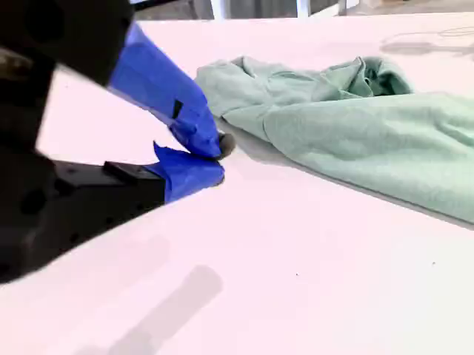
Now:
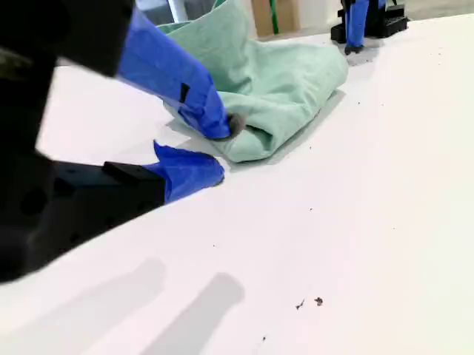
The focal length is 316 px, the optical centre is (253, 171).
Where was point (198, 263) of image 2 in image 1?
[278, 297]
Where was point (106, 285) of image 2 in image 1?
[182, 291]
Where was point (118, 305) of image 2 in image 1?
[189, 321]
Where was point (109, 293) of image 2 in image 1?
[184, 302]
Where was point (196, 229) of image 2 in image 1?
[282, 250]
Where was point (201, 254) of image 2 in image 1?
[284, 285]
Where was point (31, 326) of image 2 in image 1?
[109, 315]
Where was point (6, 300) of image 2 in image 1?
[94, 277]
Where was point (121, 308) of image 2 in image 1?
[192, 327]
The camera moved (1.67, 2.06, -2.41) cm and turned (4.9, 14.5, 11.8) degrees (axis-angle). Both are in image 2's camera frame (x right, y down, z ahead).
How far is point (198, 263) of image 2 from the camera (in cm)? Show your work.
In image 1: (278, 297)
Lens distortion: too large to triangulate
Estimated depth ≈ 15.3 cm
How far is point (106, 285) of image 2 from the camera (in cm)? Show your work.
In image 1: (182, 291)
Lens distortion: too large to triangulate
Estimated depth ≈ 15.0 cm
